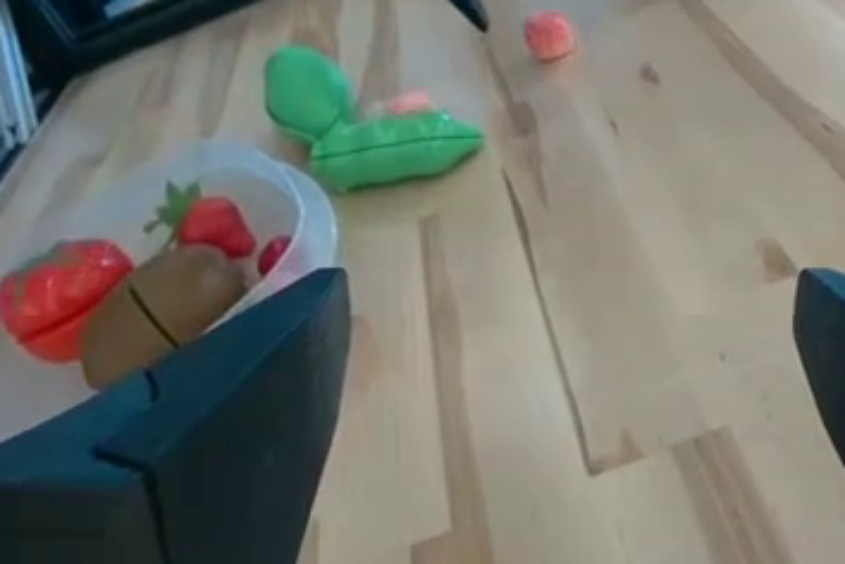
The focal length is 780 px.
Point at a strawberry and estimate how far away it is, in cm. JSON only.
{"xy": [204, 218], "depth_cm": 36.0}
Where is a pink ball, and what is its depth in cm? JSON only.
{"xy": [550, 29], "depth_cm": 41.6}
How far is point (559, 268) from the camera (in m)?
0.30
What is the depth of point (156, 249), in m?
0.36
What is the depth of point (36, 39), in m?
0.69
